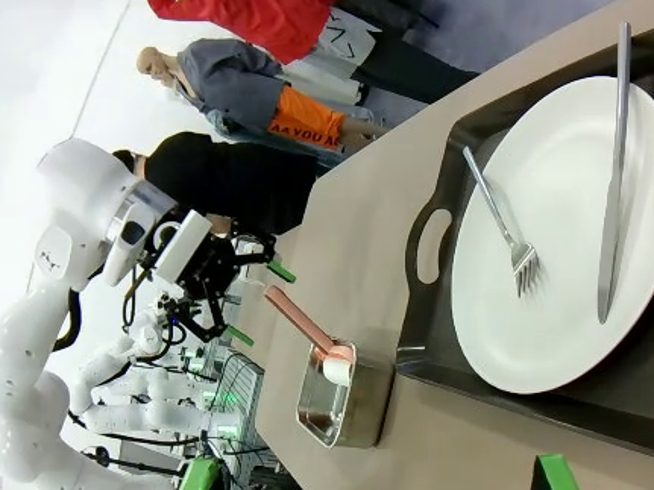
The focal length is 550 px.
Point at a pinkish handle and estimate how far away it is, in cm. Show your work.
Position in the image: (305, 325)
Edge pixels: (268, 289), (330, 349)
Apparent size = sqrt((330 - 268)**2 + (349 - 289)**2) = 86 px
Real size ~ 10.7 cm
Depth = focal length * real size / apparent size = 550 * 10.7 / 86 = 68.4 cm
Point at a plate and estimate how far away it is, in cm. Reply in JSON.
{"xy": [531, 343], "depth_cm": 41.5}
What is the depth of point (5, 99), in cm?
362.7
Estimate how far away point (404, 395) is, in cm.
60.8
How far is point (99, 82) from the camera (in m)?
4.02
